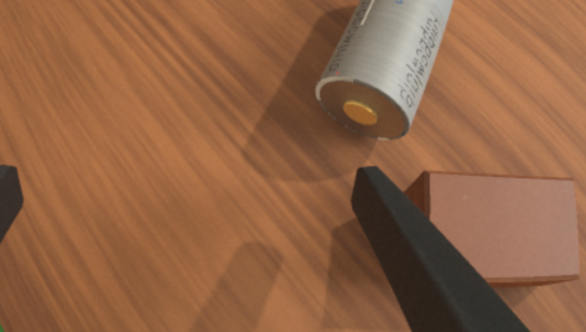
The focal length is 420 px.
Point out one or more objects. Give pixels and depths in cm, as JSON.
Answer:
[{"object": "battery", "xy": [388, 47], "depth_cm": 12.2}, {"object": "block", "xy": [506, 223], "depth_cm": 11.3}]

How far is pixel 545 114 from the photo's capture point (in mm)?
152

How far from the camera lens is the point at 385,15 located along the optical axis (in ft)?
0.416

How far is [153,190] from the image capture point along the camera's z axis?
0.463ft

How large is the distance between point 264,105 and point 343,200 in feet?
0.145

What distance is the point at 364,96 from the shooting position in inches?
4.89

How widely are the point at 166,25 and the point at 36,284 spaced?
11.7 cm

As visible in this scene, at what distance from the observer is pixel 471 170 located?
145 mm

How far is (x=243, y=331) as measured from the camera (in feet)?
0.416

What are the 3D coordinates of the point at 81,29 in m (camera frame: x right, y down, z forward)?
(-0.093, -0.061, 0.164)

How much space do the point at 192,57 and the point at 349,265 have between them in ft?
0.320

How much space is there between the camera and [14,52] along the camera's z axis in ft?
0.527

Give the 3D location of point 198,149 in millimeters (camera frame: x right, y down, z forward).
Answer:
(-33, -6, 146)

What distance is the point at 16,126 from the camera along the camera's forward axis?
14.8 cm

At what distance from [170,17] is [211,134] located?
5.8 cm
